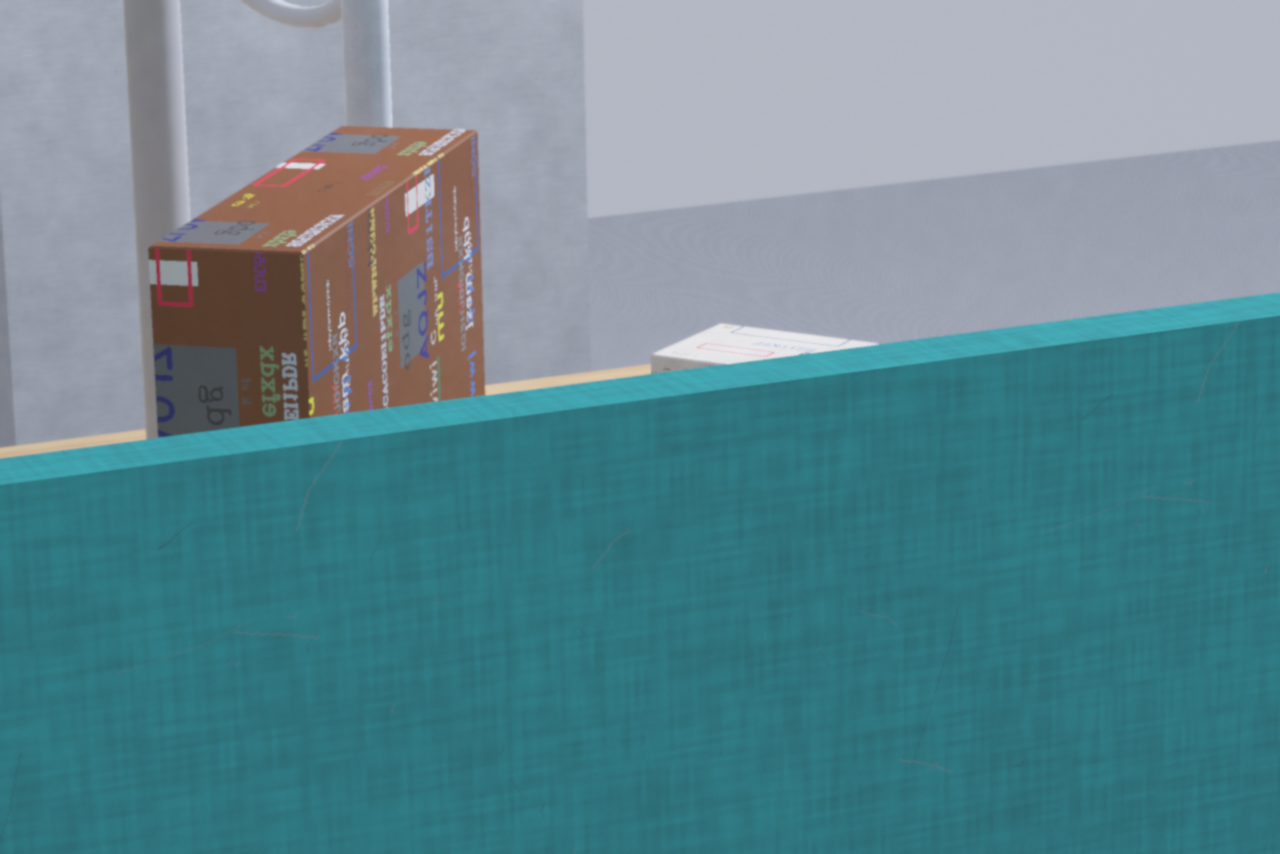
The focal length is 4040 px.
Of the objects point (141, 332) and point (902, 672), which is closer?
point (902, 672)

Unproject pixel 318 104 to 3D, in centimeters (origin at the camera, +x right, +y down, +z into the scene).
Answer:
(-31.4, -31.5, 394.6)

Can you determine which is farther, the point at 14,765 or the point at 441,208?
the point at 441,208

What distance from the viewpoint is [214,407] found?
56.72 inches

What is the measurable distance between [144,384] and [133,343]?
6.286 feet

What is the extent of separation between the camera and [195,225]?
4.794ft

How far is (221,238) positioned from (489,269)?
2624 millimetres

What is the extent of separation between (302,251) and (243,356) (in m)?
0.04

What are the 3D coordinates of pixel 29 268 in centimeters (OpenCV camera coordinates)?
(-58.5, -15.2, 386.8)

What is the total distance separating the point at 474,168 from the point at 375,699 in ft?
2.44

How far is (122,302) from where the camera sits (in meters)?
3.91

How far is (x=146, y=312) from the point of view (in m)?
2.01

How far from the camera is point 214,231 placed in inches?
57.13

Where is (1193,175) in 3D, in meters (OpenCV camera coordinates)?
(0.918, -0.417, 6.694)

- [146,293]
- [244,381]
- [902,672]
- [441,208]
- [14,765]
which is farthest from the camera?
[146,293]

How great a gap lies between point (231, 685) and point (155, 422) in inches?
45.65

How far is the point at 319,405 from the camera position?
144.3cm

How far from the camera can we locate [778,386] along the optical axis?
91.7cm

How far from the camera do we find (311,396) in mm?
1433

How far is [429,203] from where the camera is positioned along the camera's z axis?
1.56 metres

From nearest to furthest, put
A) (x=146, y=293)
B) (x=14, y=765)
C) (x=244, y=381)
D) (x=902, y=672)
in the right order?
(x=14, y=765)
(x=902, y=672)
(x=244, y=381)
(x=146, y=293)

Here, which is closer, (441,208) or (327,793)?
(327,793)

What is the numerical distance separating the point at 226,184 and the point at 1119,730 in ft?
9.88
